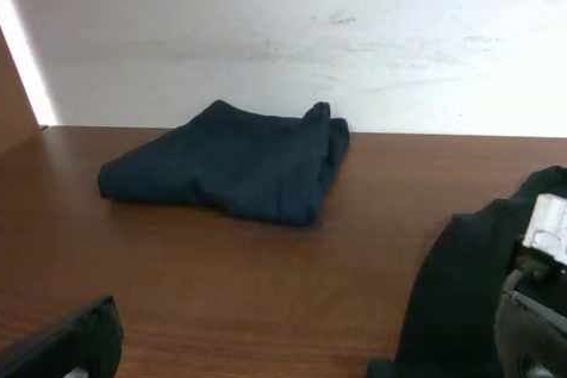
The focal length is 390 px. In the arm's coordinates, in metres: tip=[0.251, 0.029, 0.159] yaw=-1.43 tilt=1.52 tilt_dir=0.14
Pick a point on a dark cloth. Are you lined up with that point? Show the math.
Dark cloth: pixel (247, 163)
Spot straight below the gripper: below the picture
Gap right in the picture ≈ -0.081 m
Gap up in the picture ≈ 0.356 m
Picture right, in the arm's axes = (cos(yaw), sin(yaw)) = (cos(-1.43), sin(-1.43)) = (0.140, -0.990)
Picture up, in the arm's axes = (-sin(yaw), cos(yaw)) = (0.990, 0.140)
Move = gap right × picture right + gap up × picture up = -0.081 × (0.140, -0.990) + 0.356 × (0.990, 0.140) = (0.341, 0.130) m
New position = tip + move = (0.251, 0.029) + (0.341, 0.130) = (0.592, 0.159) m
Length of the move = √(0.341² + 0.130²) = 0.365 m
Lined up (within 0.02 m)? 0.365 ≥ 0.02, so no
